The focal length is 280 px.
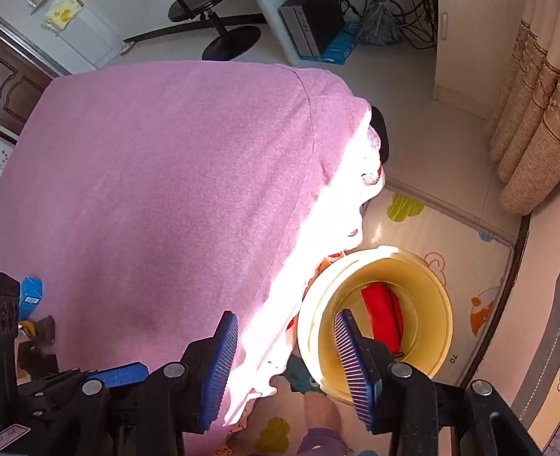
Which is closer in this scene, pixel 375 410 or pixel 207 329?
pixel 375 410

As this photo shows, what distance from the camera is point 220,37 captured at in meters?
1.396

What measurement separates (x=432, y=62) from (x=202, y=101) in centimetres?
98.2

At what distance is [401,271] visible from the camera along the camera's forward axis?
1.908 ft

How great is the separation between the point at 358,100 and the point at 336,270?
303 millimetres

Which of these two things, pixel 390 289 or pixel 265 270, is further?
pixel 390 289

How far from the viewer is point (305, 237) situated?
15.04 inches

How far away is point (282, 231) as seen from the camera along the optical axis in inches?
13.21

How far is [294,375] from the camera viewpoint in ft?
2.310

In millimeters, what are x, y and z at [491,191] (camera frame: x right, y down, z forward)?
(625, -119, 658)

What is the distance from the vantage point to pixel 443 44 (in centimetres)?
57.3

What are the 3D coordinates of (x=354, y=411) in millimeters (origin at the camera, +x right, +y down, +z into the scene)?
(199, 490, 619)

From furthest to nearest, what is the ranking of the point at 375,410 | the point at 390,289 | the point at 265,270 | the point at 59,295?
the point at 390,289, the point at 59,295, the point at 265,270, the point at 375,410

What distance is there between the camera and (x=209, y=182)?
0.329 meters

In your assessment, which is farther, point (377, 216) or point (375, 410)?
point (377, 216)

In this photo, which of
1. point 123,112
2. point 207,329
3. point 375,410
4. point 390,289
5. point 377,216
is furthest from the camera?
point 377,216

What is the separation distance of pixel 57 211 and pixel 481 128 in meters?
1.232

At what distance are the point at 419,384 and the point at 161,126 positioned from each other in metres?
0.477

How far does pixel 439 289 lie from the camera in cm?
42.4

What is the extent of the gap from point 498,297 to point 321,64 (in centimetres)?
108.1

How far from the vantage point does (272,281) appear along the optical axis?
1.156ft

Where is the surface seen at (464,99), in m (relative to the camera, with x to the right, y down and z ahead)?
(0.593, -0.432, 0.701)

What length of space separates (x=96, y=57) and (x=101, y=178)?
2796mm
